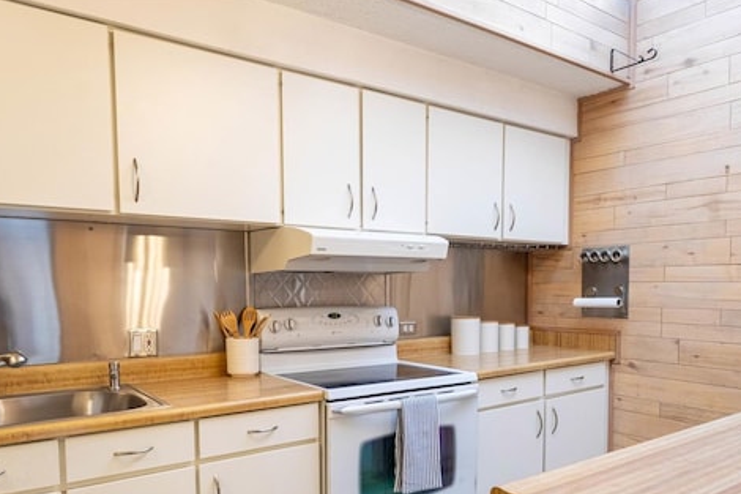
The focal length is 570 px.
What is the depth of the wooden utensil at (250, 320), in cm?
246.9
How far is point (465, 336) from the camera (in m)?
3.16
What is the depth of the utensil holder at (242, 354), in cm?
240.2
